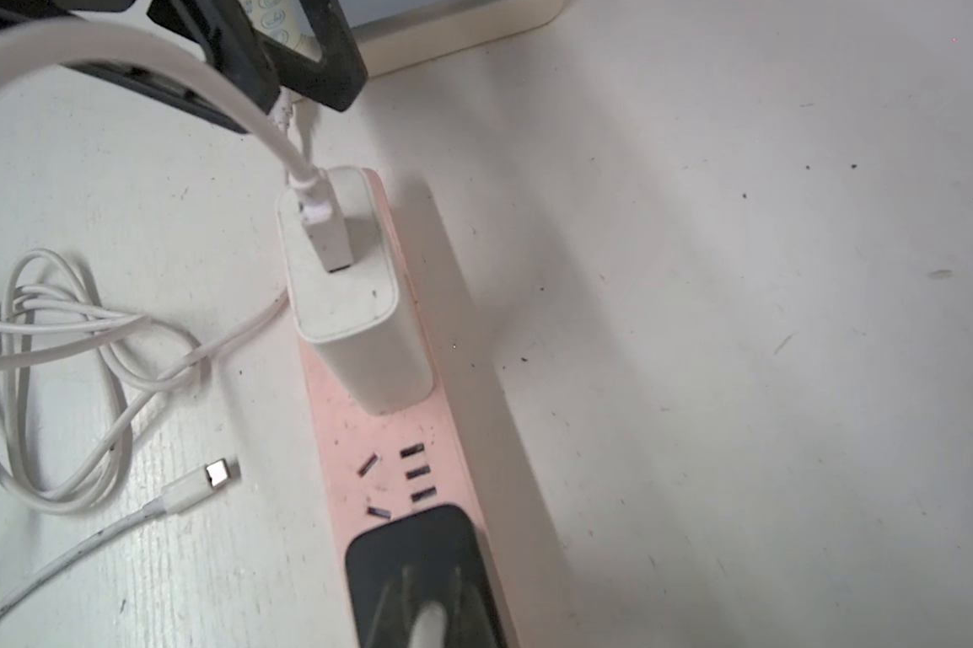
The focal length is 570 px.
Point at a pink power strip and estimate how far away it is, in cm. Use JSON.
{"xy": [390, 461], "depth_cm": 17.5}
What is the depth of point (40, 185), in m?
0.28
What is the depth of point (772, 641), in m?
0.17
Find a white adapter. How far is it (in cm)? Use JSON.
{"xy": [351, 307], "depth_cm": 13.3}
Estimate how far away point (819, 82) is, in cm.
24.5
